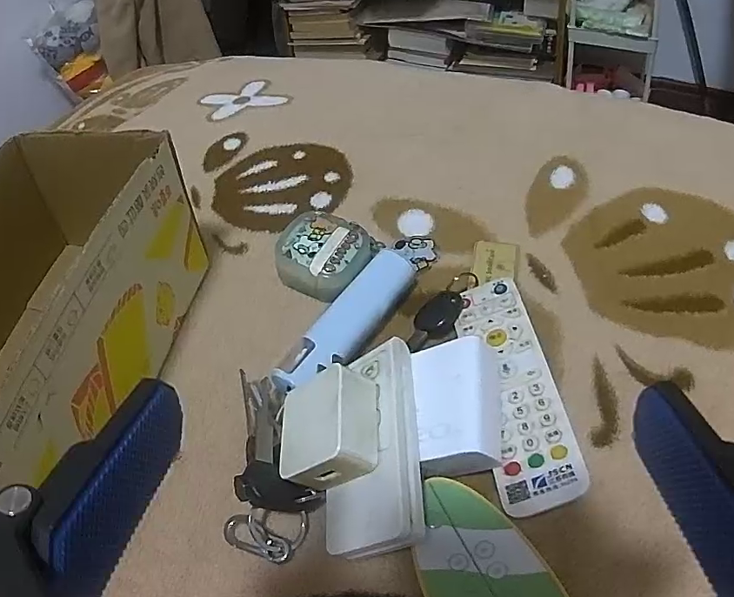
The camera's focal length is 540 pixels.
The camera is separated from the spot at x=305, y=203 by 40.1 cm.
In this image, the depth of the spot at x=631, y=209 is roughly 35.9 cm.
The estimated depth of the spot at x=598, y=12 from the camera is 91.4 cm.
For the spot at x=301, y=356 versus the spot at x=337, y=246, the deeper object is the spot at x=337, y=246.
